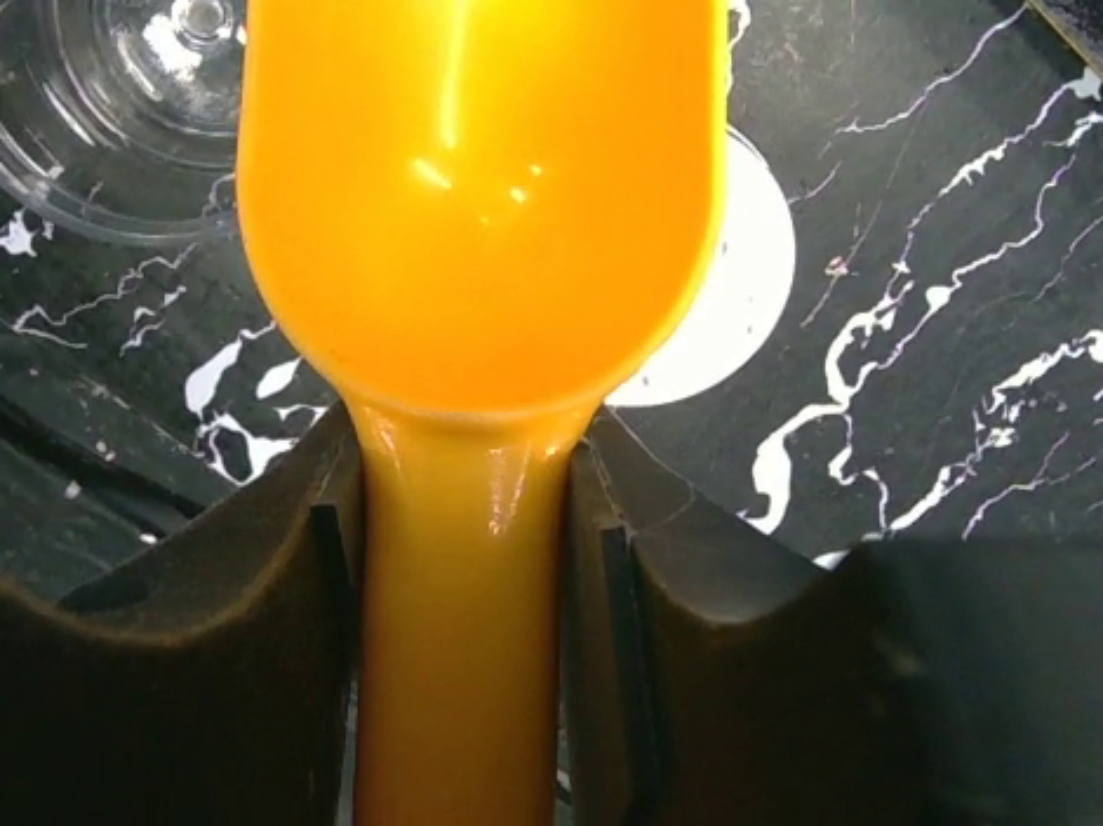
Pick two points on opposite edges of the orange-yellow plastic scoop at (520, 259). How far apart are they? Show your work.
Physical size ≈ 4.9 cm
Edges: (250, 254), (704, 264)
Apparent size = √((704 − 250)² + (264 − 254)²) = 454 px
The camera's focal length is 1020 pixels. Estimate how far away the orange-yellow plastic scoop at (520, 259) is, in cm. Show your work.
Distance = focal length × physical size / apparent size = 1020 × 4.9 / 454 = 11.0 cm
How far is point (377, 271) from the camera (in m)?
0.113
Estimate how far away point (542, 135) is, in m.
0.115
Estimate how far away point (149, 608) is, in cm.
6.9
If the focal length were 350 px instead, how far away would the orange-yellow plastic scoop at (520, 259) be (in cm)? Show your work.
Distance = focal length × physical size / apparent size = 350 × 4.9 / 454 = 3.8 cm
